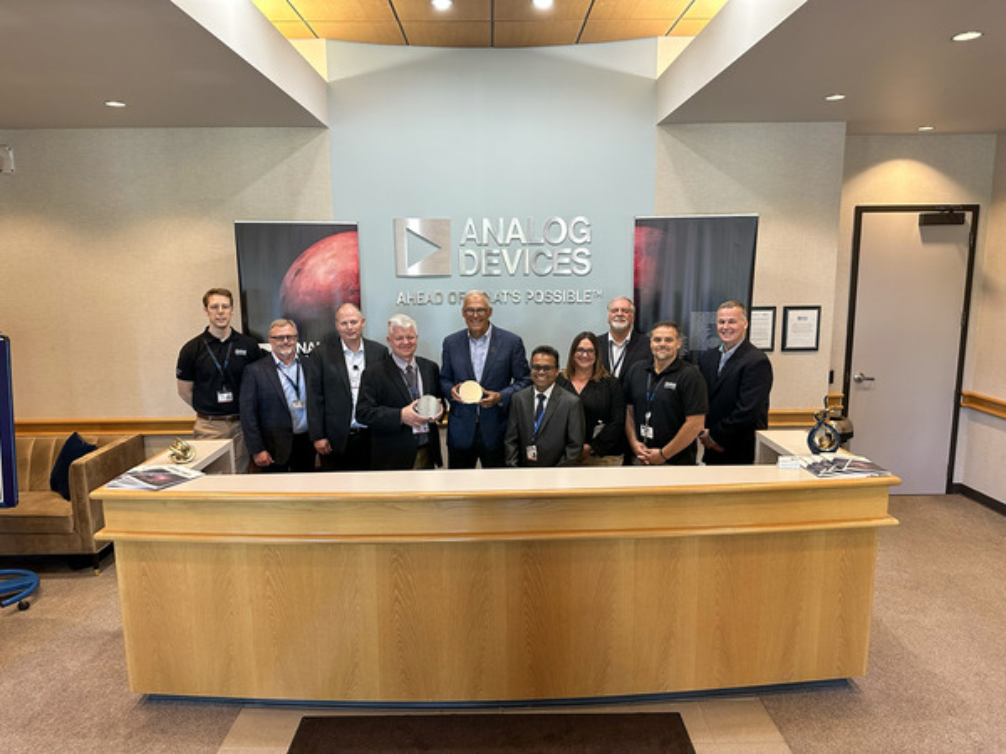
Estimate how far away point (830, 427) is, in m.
3.125
